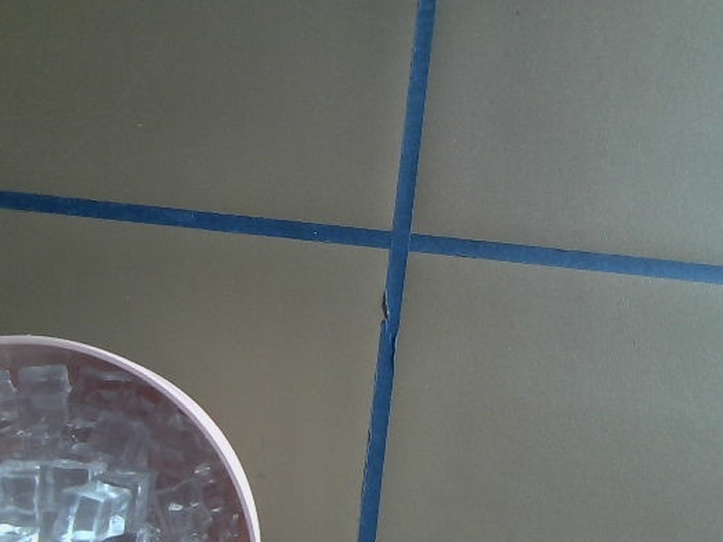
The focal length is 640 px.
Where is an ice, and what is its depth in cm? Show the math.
Pixel: (93, 510)
Edge pixels: (59, 507), (125, 519)
Apparent size = √((125 - 59)² + (519 - 507)²) = 67 px
True size ≈ 3.1 cm
Depth = focal length · true size / apparent size = 640 · 3.1 / 67 = 29.6 cm
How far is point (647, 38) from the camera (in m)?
0.355
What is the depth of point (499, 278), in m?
0.356
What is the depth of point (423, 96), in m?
0.357
